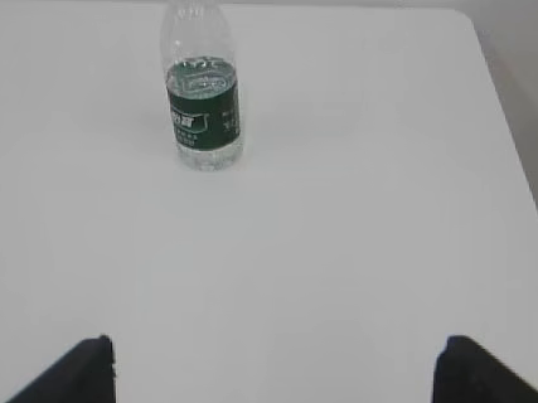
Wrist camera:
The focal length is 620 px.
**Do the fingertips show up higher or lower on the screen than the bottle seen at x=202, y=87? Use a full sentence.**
In the photo, the fingertips appear lower than the bottle seen at x=202, y=87.

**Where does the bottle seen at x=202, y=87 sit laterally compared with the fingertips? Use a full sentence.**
The sideways correction needed to align the end effector with the bottle seen at x=202, y=87 is 4.5 cm to the left.

